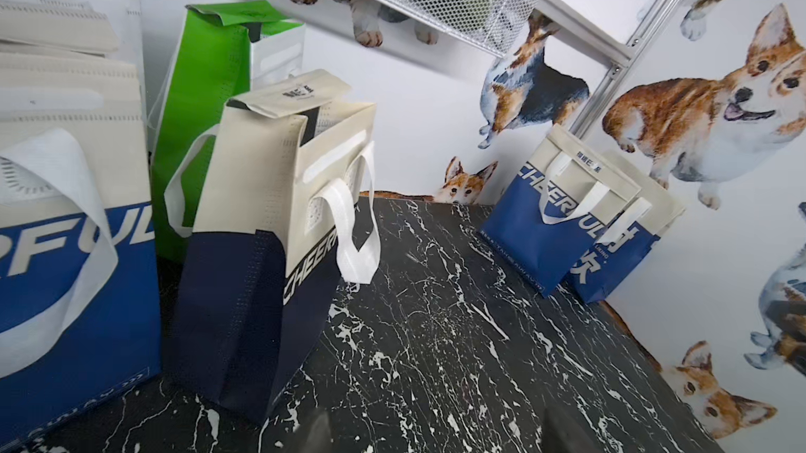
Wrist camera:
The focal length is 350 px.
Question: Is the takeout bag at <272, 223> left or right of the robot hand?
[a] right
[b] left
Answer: [b] left

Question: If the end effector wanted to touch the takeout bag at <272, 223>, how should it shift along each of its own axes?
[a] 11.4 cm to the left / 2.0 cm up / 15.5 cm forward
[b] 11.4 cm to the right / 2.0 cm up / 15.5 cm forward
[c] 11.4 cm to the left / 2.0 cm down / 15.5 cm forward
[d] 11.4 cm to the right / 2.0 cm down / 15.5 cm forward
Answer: [c] 11.4 cm to the left / 2.0 cm down / 15.5 cm forward

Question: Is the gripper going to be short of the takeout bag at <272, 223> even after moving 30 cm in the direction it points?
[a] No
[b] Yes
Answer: [a] No

